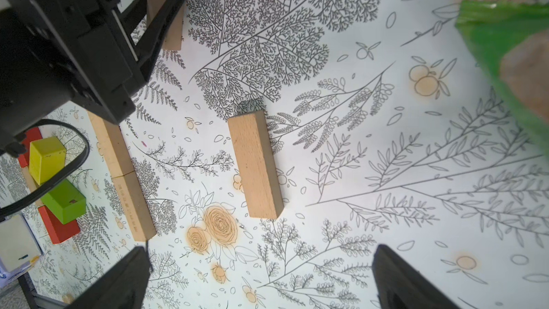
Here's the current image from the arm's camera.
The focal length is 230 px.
Question: 74 mm forward along the gripper axis — would that still leave it short of the green block at column 65, row 201? Yes or no?
Answer: yes

Question: Does the hand's line of travel pass the tan block at column 248, row 128 at a distance of 30 mm or less? Yes or no?
Answer: yes

Question: From the wrist camera view, how far is the slanted block at column 46, row 149 from the fingertips (millimeters)?
Answer: 372

Question: Would moving the gripper 38 mm in its pointing direction leave it still before the tan block at column 248, row 128? Yes or no?
Answer: yes

